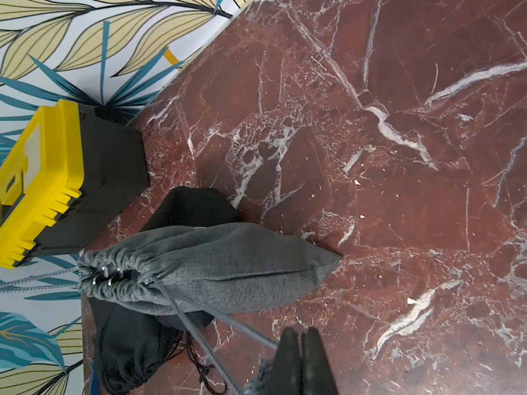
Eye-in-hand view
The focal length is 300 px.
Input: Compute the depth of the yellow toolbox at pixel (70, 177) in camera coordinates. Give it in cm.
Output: 49.6 centimeters.
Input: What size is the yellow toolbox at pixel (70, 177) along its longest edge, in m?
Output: 0.353 meters.
